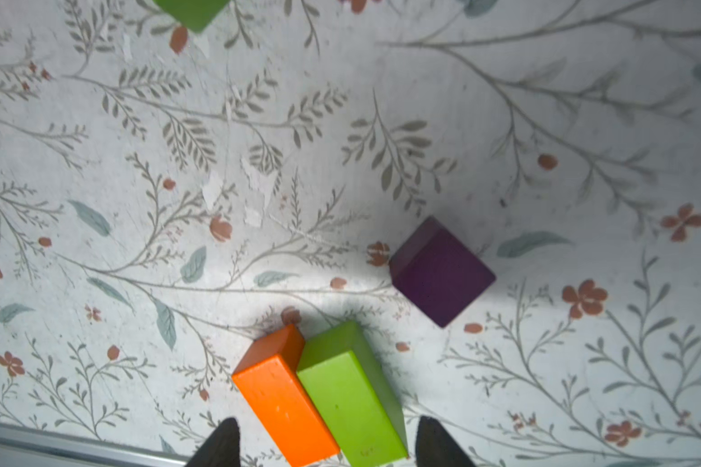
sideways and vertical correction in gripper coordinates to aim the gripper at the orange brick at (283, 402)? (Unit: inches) 1.0 inches left and 1.3 inches down
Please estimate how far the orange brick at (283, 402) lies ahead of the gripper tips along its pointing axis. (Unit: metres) 0.040 metres
